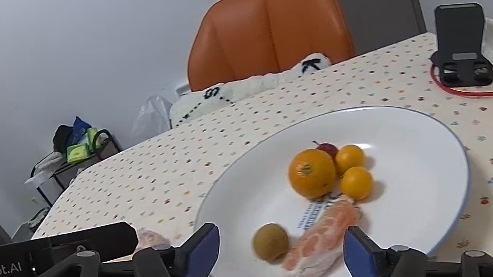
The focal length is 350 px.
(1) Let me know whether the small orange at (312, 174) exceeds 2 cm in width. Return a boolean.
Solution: true
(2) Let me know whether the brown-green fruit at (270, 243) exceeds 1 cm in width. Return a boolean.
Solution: true
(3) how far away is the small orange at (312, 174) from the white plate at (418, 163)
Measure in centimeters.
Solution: Close to 8.5 cm.
